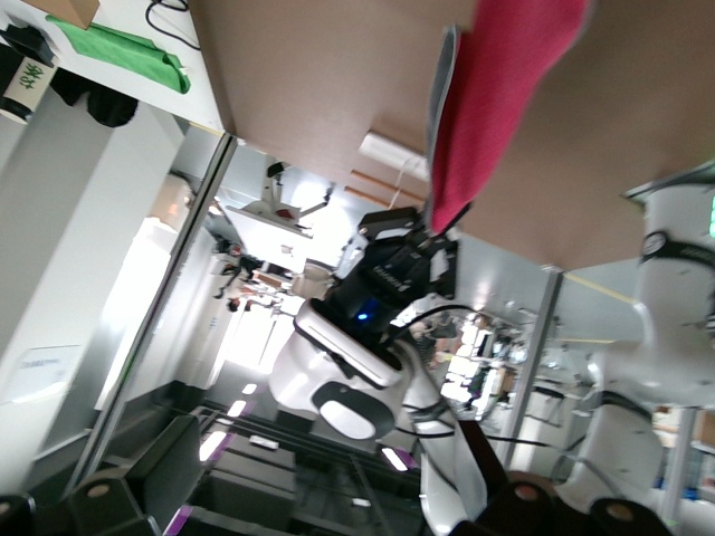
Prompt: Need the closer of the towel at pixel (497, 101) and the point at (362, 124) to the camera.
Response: the towel at pixel (497, 101)

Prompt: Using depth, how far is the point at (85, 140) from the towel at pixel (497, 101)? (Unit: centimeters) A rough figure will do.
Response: 256 cm

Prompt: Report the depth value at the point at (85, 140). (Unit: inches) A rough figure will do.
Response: 91 in

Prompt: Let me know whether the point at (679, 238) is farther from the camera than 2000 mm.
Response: no

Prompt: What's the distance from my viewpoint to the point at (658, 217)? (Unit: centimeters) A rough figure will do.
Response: 81 cm

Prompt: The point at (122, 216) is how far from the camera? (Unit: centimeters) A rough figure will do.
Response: 282 cm

